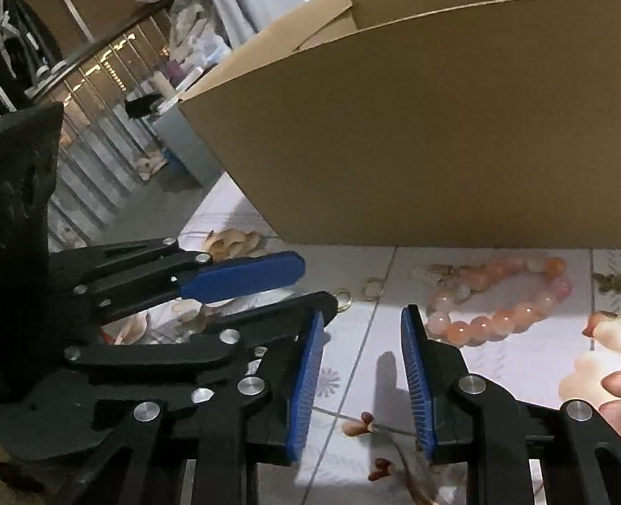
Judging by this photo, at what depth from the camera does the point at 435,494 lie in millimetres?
88

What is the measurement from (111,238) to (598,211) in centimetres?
219.4

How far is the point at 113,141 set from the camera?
205.6 centimetres

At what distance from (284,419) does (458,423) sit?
0.04m

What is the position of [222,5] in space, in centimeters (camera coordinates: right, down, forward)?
(-50.2, -122.7, 144.0)

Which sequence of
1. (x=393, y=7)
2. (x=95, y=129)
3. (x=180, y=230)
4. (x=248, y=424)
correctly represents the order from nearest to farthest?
1. (x=248, y=424)
2. (x=393, y=7)
3. (x=180, y=230)
4. (x=95, y=129)

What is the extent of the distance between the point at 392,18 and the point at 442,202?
0.22 m

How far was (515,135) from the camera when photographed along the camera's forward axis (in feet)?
0.26

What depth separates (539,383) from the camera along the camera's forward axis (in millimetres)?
92

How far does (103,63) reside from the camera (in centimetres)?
186.8

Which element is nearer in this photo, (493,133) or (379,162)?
(493,133)

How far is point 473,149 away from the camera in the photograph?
89 millimetres

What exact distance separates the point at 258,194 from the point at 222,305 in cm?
7.7

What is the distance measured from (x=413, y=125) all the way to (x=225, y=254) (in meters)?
0.17

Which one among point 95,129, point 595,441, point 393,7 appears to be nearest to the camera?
point 595,441

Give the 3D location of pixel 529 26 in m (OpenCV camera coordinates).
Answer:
(0.046, -0.049, 0.054)

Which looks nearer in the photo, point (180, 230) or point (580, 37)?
point (580, 37)

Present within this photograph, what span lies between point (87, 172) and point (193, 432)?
8.046 ft

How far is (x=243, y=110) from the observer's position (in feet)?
0.39

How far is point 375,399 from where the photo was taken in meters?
0.12

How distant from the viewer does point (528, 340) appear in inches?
4.05

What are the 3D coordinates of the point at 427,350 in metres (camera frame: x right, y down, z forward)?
(0.030, 0.026, 0.086)

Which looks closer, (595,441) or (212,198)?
(595,441)
